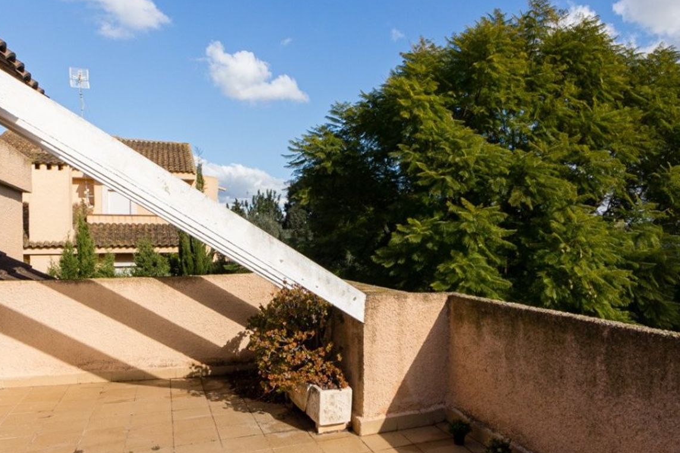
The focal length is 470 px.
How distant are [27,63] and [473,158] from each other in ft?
30.4

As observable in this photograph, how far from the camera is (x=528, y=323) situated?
19.1ft

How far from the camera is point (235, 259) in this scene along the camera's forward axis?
7.08 meters

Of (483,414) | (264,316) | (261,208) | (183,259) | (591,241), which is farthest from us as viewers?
(261,208)

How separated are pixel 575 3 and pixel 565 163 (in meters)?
7.30

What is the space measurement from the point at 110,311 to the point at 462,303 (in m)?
7.36

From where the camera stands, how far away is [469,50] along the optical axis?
14365mm

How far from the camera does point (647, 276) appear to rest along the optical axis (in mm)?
12893

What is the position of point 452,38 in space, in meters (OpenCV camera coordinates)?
(3.82, -6.22, 15.60)

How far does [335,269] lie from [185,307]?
730cm

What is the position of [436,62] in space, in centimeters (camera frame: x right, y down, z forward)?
(329, -542, 1552)

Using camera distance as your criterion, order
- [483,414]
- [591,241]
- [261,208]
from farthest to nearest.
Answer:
[261,208] → [591,241] → [483,414]

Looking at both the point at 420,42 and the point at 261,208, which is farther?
the point at 261,208

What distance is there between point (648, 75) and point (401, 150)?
1085 centimetres

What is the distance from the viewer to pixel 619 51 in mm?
16627

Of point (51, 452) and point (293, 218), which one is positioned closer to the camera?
point (51, 452)

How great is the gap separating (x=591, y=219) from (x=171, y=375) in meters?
10.9

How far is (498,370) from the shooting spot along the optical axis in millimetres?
6403

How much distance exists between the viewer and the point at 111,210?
106 ft

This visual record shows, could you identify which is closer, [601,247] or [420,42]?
[601,247]

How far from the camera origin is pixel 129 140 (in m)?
32.3

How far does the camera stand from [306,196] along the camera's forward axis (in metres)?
16.5

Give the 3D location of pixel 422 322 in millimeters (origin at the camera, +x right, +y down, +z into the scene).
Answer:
(1389, 1591, 7522)
